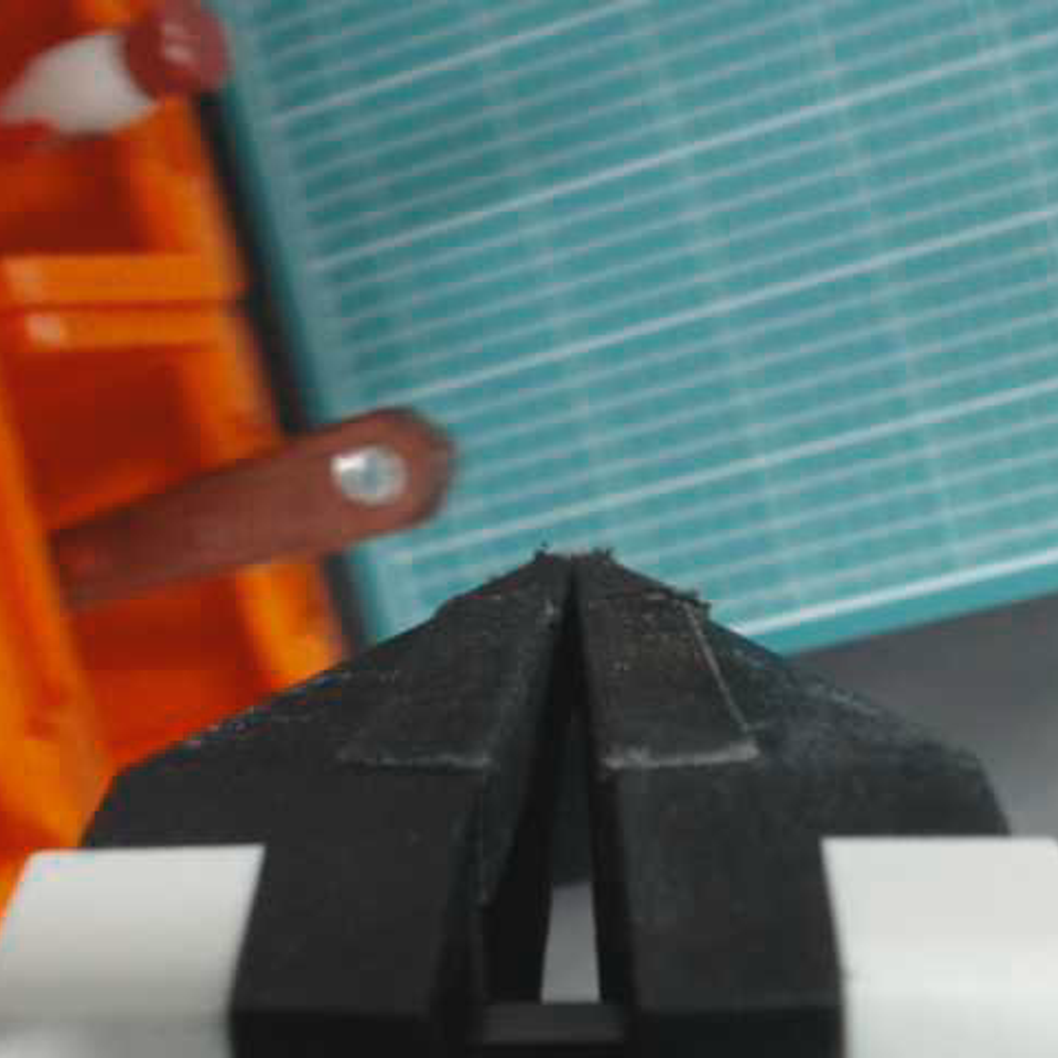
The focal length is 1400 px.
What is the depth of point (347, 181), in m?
0.457
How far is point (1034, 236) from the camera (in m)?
0.415
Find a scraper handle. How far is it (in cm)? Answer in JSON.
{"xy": [252, 508], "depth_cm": 28.7}
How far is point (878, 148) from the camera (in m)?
0.423
